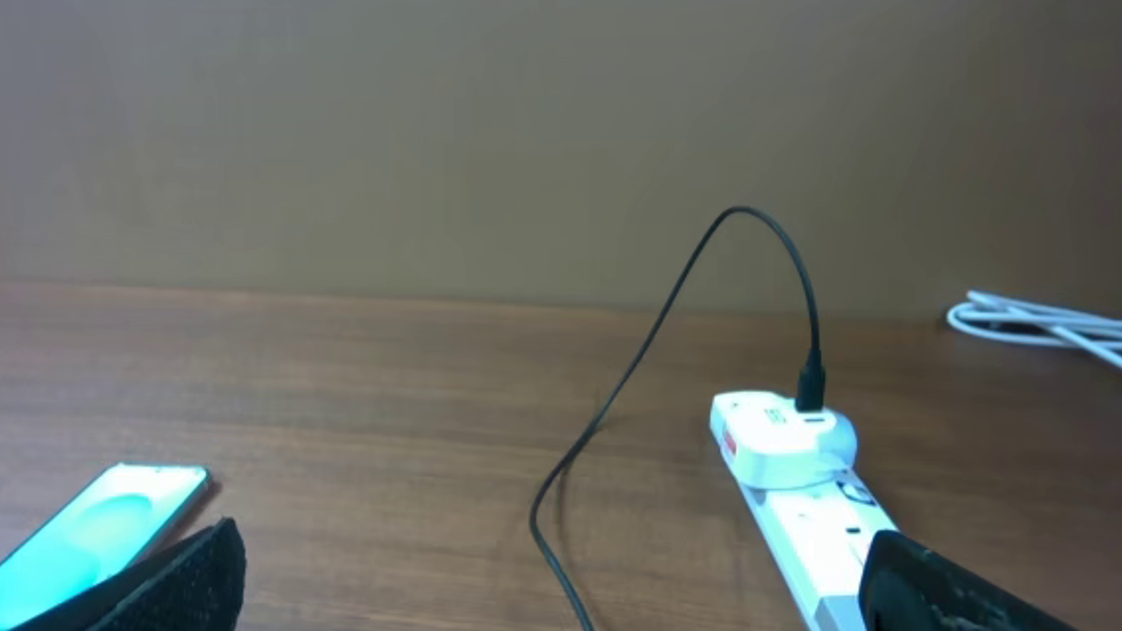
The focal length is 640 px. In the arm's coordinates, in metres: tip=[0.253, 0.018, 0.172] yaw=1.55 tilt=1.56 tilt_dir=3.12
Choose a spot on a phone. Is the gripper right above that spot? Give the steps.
Phone: at (127, 507)
Where the gripper would land: below the picture
Gap right in the picture ≈ -0.245 m
Gap up in the picture ≈ 0.212 m
Picture right, in the arm's axes = (cos(yaw), sin(yaw)) = (cos(1.55), sin(1.55)) = (0.021, 1.000)
Picture up, in the arm's axes = (-sin(yaw), cos(yaw)) = (-1.000, 0.021)
Move = gap right × picture right + gap up × picture up = -0.245 × (0.021, 1.000) + 0.212 × (-1.000, 0.021) = (-0.217, -0.241) m
Target = tip + move = (0.253, 0.018) + (-0.217, -0.241) = (0.036, -0.223) m
Distance to move = √((-0.217)² + (-0.241)²) = 0.324 m
Lined up (within 0.02 m)? 0.324 ≥ 0.02, so no
